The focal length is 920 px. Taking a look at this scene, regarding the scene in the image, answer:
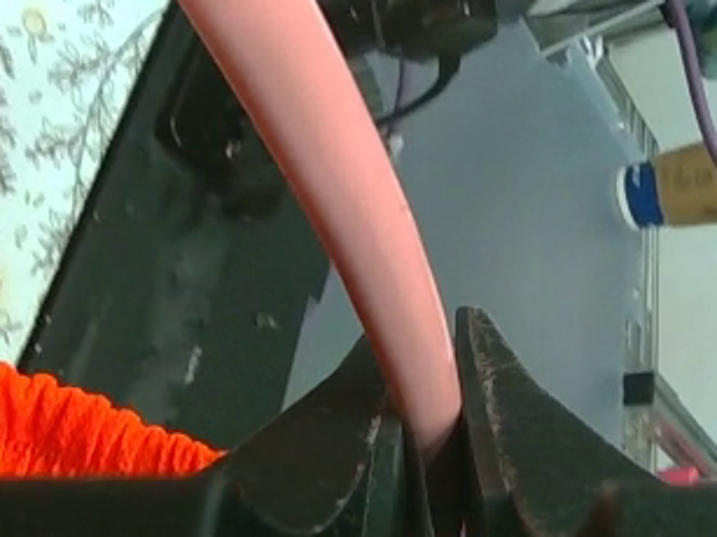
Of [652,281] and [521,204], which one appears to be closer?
[521,204]

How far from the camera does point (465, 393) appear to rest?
0.351 feet

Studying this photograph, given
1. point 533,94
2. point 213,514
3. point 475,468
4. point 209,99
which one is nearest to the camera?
point 213,514

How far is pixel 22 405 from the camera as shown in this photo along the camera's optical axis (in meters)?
0.217

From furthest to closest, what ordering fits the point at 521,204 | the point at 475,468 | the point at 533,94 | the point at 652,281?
the point at 652,281
the point at 533,94
the point at 521,204
the point at 475,468

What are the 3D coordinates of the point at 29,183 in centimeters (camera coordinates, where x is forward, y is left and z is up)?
(32.6, 11.3, 3.0)

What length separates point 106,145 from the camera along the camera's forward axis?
1.167ft

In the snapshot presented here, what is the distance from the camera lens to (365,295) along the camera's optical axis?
0.089 meters

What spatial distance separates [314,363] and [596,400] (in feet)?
1.139

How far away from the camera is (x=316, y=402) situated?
0.331 ft

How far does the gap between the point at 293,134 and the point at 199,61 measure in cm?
33.9

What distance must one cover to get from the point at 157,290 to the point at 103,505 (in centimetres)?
33.8

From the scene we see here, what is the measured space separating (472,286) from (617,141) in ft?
1.151

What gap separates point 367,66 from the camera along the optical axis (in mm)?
511

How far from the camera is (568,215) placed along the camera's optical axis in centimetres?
72.9

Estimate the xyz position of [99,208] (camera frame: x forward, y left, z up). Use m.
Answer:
(0.349, 0.095, 0.022)

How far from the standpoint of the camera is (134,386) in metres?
0.348

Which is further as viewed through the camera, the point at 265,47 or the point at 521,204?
the point at 521,204

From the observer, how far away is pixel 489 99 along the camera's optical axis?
0.644m

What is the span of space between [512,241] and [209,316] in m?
0.303

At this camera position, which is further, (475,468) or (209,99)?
(209,99)

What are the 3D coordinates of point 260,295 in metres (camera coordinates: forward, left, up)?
(0.411, 0.042, -0.011)

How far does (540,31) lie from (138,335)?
49.6 cm
